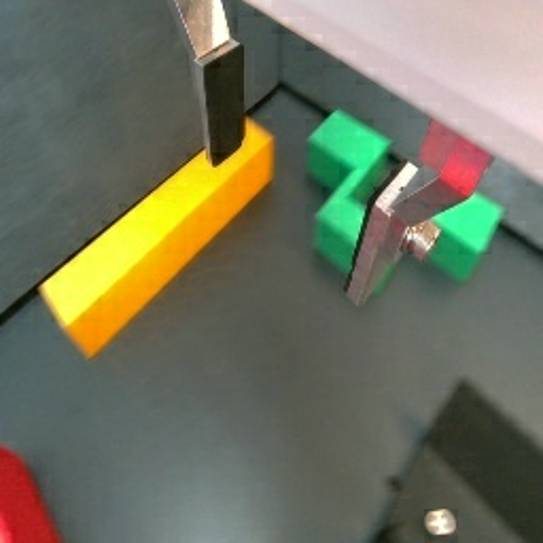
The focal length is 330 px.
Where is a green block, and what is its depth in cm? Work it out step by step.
Position in the image: (342, 145)
Edges: (313, 136), (376, 175)
Apparent size = sqrt((376 - 313)**2 + (175 - 136)**2) = 74 px
Physical size ~ 6.3 cm
Distance = focal length * physical size / apparent size = 330 * 6.3 / 74 = 28.1 cm
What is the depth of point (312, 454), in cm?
21.0
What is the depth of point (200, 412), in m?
0.223
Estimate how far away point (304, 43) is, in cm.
36.6
